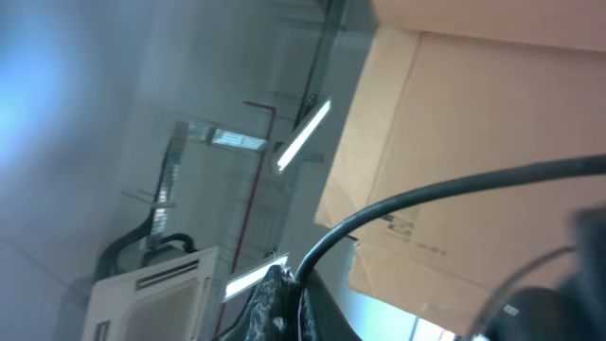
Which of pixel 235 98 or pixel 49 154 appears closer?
pixel 49 154

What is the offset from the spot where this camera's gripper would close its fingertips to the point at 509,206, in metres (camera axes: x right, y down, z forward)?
(0.588, 0.068, 0.760)

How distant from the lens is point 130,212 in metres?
2.268

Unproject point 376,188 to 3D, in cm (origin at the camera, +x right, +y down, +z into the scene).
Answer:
(26.1, 6.4, 105.6)

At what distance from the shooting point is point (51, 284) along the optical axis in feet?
6.025

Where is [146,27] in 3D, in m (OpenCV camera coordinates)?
(-1.050, -0.964, 2.076)

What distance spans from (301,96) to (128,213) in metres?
2.186

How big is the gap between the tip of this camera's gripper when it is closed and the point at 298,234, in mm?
3580

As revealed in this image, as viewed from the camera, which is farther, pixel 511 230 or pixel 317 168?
pixel 317 168

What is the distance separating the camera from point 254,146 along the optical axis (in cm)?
347.7

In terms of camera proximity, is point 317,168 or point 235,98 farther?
point 317,168

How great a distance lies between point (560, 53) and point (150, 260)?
2.675m

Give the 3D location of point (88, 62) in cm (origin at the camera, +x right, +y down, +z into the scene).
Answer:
(-127.9, -64.8, 183.7)

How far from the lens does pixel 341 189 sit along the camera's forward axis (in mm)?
1120

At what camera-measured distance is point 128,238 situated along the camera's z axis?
2254 millimetres

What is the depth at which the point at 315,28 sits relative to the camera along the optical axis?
3585 millimetres

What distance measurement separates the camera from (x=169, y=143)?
2522 mm

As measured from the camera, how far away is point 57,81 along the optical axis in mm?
1732

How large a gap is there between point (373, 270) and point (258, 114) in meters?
2.689

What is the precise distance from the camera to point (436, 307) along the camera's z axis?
954mm

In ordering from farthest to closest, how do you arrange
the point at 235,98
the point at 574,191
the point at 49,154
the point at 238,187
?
the point at 238,187, the point at 235,98, the point at 49,154, the point at 574,191

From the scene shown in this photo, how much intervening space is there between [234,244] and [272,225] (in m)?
0.472

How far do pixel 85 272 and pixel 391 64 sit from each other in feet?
7.256

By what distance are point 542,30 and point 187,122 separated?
2.494 metres

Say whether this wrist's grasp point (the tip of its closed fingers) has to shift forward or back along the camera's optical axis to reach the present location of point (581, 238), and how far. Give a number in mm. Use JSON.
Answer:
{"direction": "forward", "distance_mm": 126}

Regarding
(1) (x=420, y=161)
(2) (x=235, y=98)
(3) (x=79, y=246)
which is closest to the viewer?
(1) (x=420, y=161)

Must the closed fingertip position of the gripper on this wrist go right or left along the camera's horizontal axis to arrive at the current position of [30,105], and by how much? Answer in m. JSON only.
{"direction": "left", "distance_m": 1.476}
